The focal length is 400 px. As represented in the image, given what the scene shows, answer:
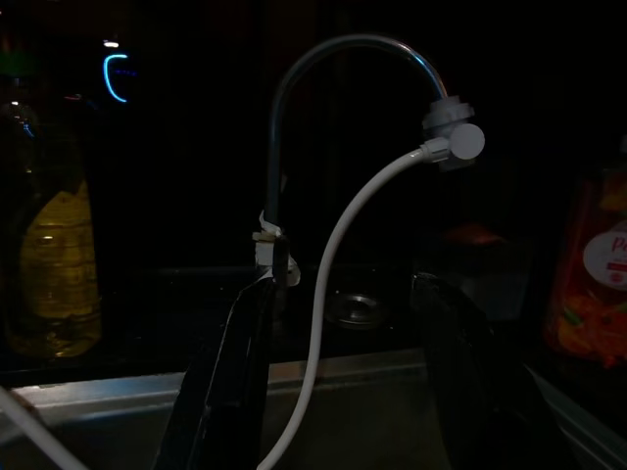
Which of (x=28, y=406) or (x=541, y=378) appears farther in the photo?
(x=541, y=378)

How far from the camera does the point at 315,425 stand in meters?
0.386

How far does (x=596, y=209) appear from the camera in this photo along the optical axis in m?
0.388

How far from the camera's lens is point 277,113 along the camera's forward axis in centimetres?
35.7

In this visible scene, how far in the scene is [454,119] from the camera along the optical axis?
316 millimetres

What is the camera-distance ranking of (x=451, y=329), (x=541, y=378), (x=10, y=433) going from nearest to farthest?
(x=451, y=329) < (x=10, y=433) < (x=541, y=378)

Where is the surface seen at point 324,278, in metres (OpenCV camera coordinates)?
(0.011, 0.047, 0.367)

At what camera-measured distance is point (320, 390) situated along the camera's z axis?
0.386 m

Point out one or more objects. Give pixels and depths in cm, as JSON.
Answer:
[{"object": "white hose", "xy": [318, 294], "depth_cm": 37.3}]

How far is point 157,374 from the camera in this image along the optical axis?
358 millimetres

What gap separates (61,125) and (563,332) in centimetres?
51.4

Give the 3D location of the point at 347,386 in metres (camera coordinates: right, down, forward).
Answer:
(0.035, 0.158, 0.390)

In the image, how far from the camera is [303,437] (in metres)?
0.385

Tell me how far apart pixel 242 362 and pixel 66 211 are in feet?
1.111

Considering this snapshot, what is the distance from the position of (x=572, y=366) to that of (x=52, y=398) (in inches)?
19.41

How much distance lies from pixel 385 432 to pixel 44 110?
428 mm

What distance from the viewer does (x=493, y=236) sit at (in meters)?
0.455

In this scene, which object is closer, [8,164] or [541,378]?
[8,164]
